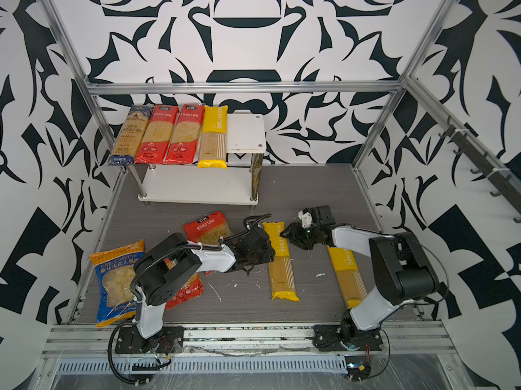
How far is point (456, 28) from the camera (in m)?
0.753
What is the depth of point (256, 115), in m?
0.916
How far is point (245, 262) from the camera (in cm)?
71.7
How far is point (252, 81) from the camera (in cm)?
95.6
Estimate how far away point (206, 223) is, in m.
0.966
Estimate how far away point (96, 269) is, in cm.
85.7
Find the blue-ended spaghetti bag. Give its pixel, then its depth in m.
(129, 138), 0.801 m
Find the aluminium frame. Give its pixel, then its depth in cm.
(97, 87), 94.6 cm
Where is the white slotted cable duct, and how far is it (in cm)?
(319, 363), 72.0 cm
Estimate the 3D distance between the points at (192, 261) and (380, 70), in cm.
98.1
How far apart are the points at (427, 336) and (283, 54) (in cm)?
104.4
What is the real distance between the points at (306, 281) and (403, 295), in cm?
42.3
